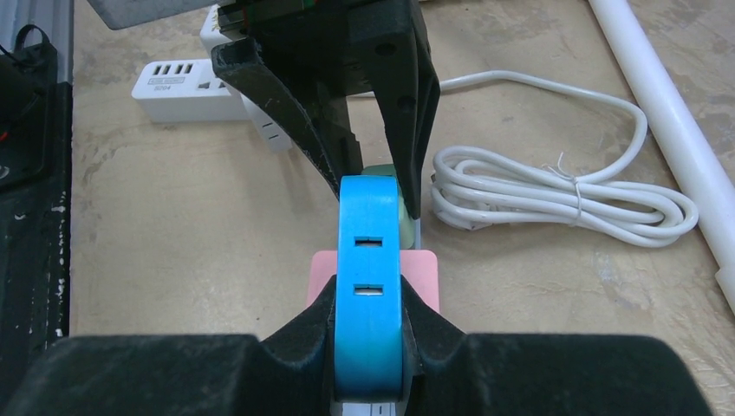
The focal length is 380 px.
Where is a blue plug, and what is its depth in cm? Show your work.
Position in the image: (369, 268)
Opposite edges: (335, 289), (400, 289)
Apparent size = 400 - 335 = 65 px
Actual size ≈ 1.7 cm
Depth = focal length * actual size / apparent size = 380 * 1.7 / 65 = 9.9 cm
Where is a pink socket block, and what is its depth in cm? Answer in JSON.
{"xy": [425, 269], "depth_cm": 16.6}
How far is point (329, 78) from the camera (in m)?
0.190
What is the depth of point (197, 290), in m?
0.267
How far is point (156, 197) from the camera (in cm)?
31.1
